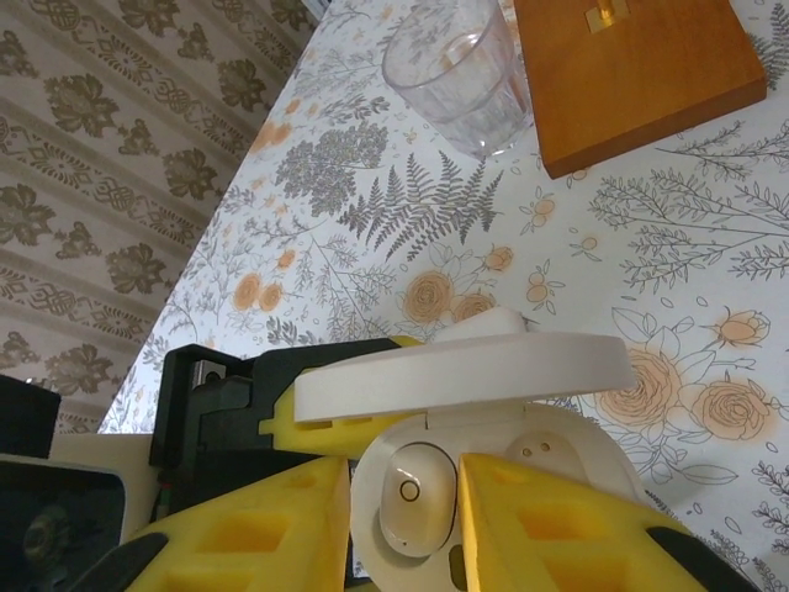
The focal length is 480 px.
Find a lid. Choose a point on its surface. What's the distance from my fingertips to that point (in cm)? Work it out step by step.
Where the fingertips would meet: pixel (404, 479), depth ≈ 9.3 cm
Lid: pixel (524, 366), depth ≈ 6.9 cm
Ahead = object depth − fingertip depth = 6.9 − 9.3 = -2.4 cm
Right of the fingertips ≈ 1.7 cm
Down from the fingertips ≈ -2.5 cm
Total distance = √(ahead² + right² + down²) = √((-2.4)² + 1.7² + (-2.5)²) = 3.9 cm
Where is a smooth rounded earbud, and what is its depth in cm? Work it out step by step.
Location: (421, 477)
Opposite edges: (411, 556), (425, 444)
Size in the image = √((425 − 411)² + (556 − 444)²) = 113 px
Actual size ≈ 2.2 cm
Depth = focal length × actual size / size in the image = 480 × 2.2 / 113 = 9.3 cm
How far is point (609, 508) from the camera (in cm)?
6.8
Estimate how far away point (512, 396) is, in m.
0.067
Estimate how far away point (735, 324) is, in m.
0.228
